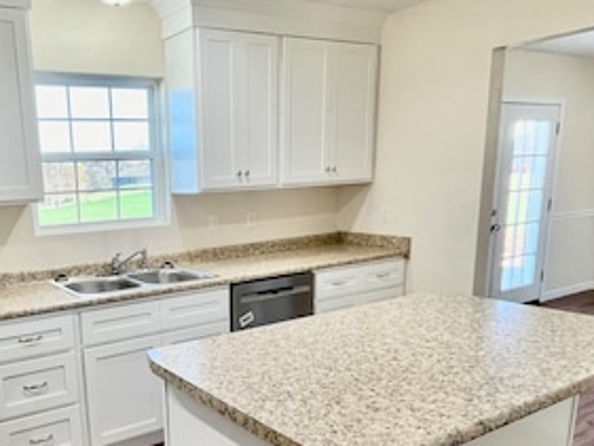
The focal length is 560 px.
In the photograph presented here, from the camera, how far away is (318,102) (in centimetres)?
392

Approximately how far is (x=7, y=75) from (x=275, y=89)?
1678 mm

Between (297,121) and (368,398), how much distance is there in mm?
2659

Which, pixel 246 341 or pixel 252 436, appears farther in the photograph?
pixel 246 341

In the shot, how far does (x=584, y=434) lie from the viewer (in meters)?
3.40

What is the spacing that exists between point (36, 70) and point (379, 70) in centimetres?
231

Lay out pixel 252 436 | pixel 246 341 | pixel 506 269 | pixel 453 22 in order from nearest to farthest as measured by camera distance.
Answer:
pixel 252 436 < pixel 246 341 < pixel 453 22 < pixel 506 269

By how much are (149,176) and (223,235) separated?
0.67 metres

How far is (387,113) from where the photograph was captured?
167 inches

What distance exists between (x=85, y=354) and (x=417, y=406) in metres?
1.77

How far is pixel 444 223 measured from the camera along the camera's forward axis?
3.93 m

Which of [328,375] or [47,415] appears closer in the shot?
[328,375]

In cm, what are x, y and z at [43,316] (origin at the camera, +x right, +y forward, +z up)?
(-118, 239, -43)

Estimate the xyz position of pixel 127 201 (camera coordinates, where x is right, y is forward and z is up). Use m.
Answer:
(-1.07, 3.42, 0.13)

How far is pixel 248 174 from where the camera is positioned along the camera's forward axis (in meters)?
3.60

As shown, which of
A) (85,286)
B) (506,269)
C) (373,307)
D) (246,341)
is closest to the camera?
(246,341)

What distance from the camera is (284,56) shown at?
3.72 m

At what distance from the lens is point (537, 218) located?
6.42 m

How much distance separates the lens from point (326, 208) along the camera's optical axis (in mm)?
4486

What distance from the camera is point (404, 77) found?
4126mm

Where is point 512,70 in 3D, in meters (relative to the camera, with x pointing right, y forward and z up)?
(1.81, 5.86, 1.28)

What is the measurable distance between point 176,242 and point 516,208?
12.5 feet

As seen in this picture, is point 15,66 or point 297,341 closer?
point 297,341
